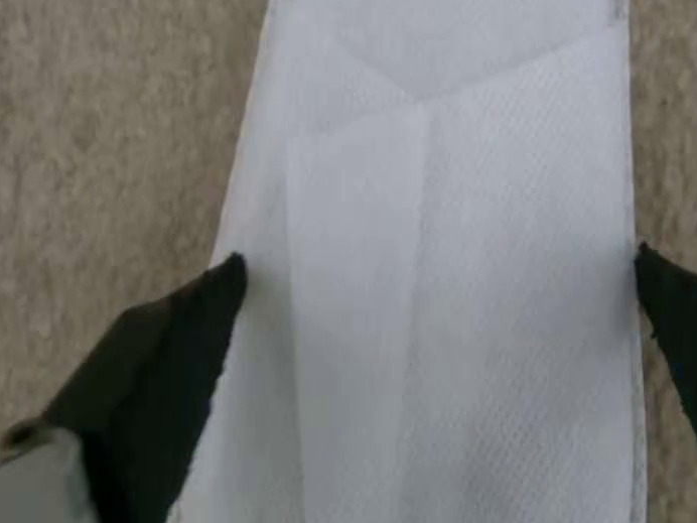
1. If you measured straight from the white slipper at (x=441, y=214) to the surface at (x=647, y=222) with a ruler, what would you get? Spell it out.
fifty-two millimetres
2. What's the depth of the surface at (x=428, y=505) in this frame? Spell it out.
one hundred twenty-one millimetres
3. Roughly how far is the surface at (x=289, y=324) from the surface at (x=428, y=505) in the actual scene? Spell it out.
fifty millimetres
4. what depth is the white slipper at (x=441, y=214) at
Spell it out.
one hundred twenty-seven millimetres
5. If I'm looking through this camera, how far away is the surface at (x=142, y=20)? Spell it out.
one hundred forty-three millimetres
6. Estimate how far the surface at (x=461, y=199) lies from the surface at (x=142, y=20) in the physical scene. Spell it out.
ninety-six millimetres
